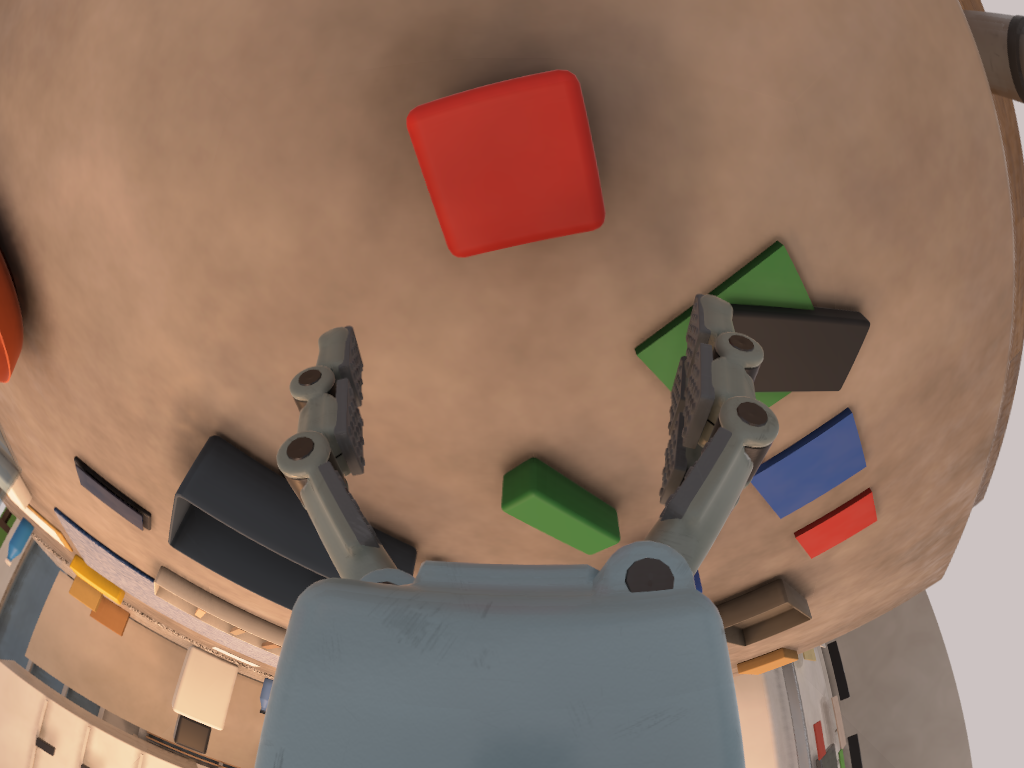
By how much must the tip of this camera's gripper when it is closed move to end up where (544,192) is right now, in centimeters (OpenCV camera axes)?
(0.7, -4.0, -3.7)

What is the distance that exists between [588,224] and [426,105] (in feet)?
0.190

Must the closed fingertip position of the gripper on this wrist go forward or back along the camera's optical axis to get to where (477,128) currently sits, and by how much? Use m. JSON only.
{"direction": "back", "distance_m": 0.048}

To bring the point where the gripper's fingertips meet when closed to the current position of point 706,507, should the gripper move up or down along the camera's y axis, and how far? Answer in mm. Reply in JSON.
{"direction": "down", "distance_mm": 36}

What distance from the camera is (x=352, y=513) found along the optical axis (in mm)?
82

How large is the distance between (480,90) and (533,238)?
0.046m

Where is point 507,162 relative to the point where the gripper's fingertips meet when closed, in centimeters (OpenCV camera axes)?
(-0.4, -4.7, -4.2)

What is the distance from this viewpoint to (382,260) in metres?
0.175

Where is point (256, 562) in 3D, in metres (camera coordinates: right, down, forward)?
(-0.260, 0.182, 0.341)

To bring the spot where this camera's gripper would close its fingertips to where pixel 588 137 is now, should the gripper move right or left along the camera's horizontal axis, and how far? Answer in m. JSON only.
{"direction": "right", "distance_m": 0.018}

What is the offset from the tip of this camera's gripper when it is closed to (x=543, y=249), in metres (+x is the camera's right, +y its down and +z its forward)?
(0.011, -0.043, 0.025)

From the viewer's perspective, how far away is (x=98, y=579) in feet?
2.617

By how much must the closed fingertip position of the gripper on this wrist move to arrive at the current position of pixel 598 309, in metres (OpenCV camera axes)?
(0.038, -0.021, 0.043)

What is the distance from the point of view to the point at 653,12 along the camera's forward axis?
0.338 feet

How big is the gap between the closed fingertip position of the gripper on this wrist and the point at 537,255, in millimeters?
50

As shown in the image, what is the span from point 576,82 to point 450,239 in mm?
59

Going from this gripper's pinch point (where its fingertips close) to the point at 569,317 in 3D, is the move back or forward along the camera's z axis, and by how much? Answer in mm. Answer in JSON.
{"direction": "forward", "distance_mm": 46}

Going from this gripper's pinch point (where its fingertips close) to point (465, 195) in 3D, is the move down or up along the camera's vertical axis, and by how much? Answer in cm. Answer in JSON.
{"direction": "up", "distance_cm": 4.0}

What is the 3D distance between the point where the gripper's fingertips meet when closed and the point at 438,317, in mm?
64

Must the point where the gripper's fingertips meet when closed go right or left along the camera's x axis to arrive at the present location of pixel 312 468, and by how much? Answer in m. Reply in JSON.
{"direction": "left", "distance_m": 0.051}
